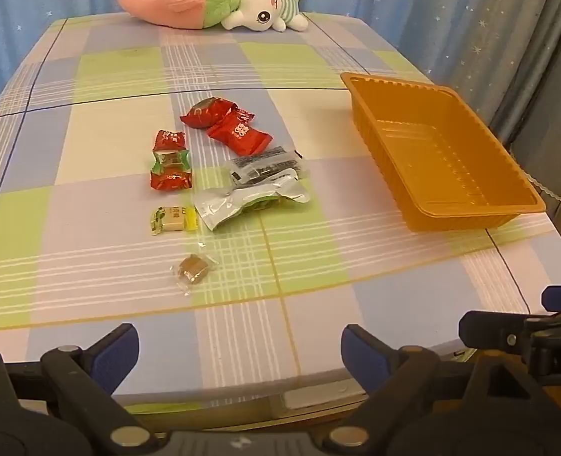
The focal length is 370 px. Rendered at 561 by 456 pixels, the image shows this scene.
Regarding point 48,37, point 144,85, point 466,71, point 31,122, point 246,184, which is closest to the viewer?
point 246,184

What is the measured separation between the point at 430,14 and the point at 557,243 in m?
0.868

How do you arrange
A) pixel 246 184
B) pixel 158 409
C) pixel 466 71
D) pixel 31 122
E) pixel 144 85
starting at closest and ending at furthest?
pixel 158 409 < pixel 246 184 < pixel 31 122 < pixel 144 85 < pixel 466 71

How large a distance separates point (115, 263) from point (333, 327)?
206 mm

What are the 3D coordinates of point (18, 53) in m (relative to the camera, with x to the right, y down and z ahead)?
(-0.696, -0.489, 0.754)

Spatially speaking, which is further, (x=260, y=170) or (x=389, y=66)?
(x=389, y=66)

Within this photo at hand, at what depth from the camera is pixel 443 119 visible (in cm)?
55.8

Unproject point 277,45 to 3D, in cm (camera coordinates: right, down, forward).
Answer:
(0.1, -35.8, 67.4)

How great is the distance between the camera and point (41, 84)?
490 millimetres

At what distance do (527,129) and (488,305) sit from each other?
130.7cm

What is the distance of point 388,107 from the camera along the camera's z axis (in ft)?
1.767

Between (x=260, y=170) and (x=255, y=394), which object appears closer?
(x=255, y=394)

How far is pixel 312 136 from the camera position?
49.3 centimetres

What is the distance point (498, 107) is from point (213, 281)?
1508 millimetres

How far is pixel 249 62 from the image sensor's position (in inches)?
23.85

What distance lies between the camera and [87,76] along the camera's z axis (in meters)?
0.518

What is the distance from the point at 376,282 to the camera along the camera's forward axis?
35.8 cm

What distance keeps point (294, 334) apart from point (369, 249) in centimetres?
13.0

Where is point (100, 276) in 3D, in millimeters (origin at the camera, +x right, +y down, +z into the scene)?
(-162, 43, 309)

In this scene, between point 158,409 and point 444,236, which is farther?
point 444,236

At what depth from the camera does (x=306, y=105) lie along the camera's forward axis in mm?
543

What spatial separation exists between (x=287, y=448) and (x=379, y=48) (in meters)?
0.868

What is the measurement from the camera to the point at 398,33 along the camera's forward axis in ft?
3.569
